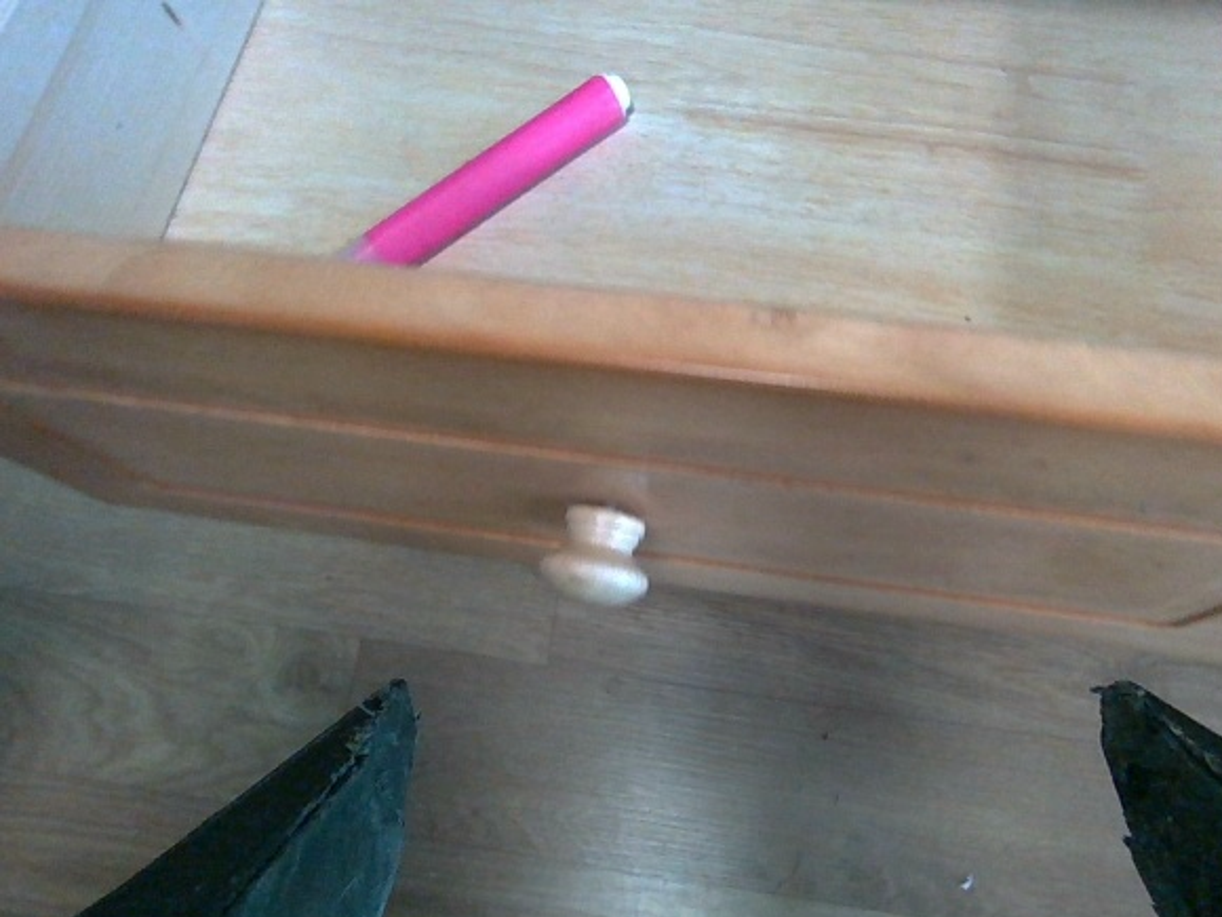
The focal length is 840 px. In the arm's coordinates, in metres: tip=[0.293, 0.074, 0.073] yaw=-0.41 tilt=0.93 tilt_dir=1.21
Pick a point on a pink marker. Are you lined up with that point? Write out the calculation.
Pink marker: pixel (489, 173)
Where the gripper would land if lowered vertically: (734, 837)
Offset right in the picture ≈ -0.073 m
Offset up in the picture ≈ 0.181 m
Picture right, in the arm's axes = (cos(yaw), sin(yaw)) = (cos(-0.41), sin(-0.41)) = (0.917, -0.399)
Picture up, in the arm's axes = (-sin(yaw), cos(yaw)) = (0.399, 0.917)
Move = offset right × picture right + offset up × picture up = -0.073 × (0.917, -0.399) + 0.181 × (0.399, 0.917) = (0.005, 0.195) m
Goal = tip + move = (0.293, 0.074) + (0.005, 0.195) = (0.298, 0.269) m
Length of the move = √(0.005² + 0.195²) = 0.195 m
Lined up (within 0.02 m)? 0.195 ≥ 0.02, so no
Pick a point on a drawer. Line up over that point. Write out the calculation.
Drawer: pixel (885, 530)
Where the gripper would land if lowered vertically: (734, 837)
Offset right in the picture ≈ 0.032 m
Offset up in the picture ≈ 0.049 m
Picture right, in the arm's axes = (cos(yaw), sin(yaw)) = (cos(-0.41), sin(-0.41)) = (0.917, -0.399)
Picture up, in the arm's axes = (-sin(yaw), cos(yaw)) = (0.399, 0.917)
Move = offset right × picture right + offset up × picture up = 0.032 × (0.917, -0.399) + 0.049 × (0.399, 0.917) = (0.049, 0.032) m
Goal = tip + move = (0.293, 0.074) + (0.049, 0.032) = (0.342, 0.106) m
Length of the move = √(0.049² + 0.032²) = 0.059 m
Already lined up (within 0.02 m)? 0.059 ≥ 0.02, so no
